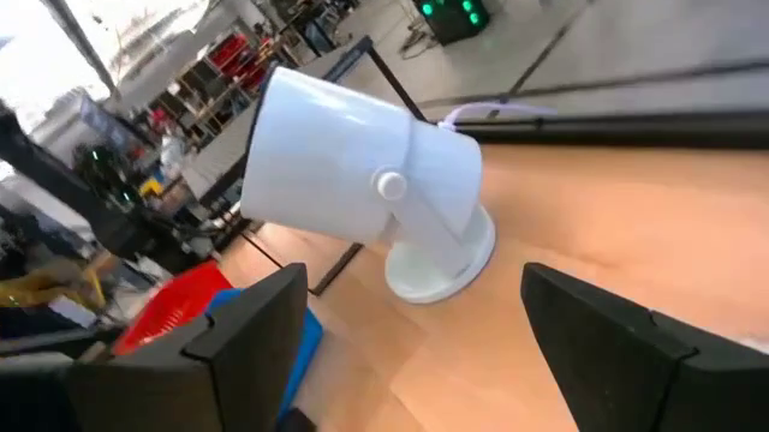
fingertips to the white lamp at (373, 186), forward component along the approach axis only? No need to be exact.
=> Still 13 centimeters.
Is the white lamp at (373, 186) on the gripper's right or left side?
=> Left, no doubt.
